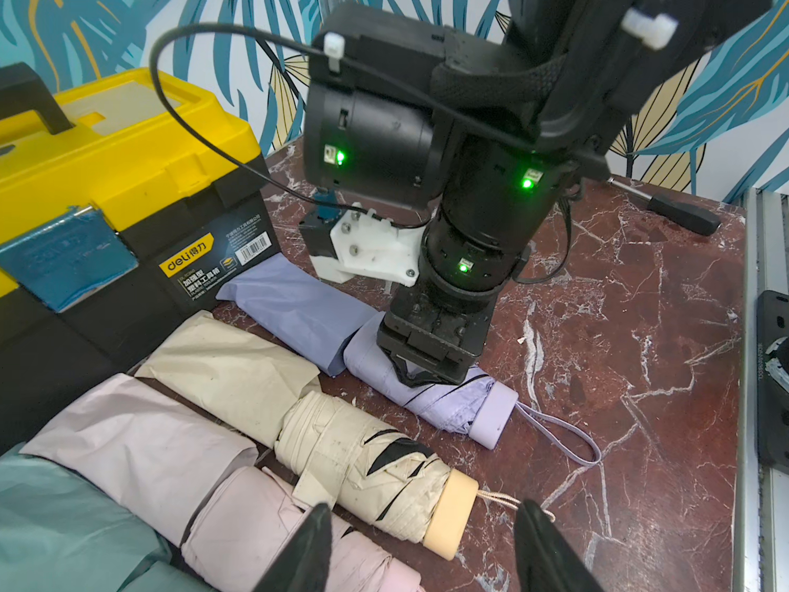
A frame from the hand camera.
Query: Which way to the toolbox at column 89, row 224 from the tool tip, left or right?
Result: Left.
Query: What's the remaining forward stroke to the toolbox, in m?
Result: 0.204 meters.
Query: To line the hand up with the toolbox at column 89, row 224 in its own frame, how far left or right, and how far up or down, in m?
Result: Left: 0.252 meters and up: 0.024 meters.
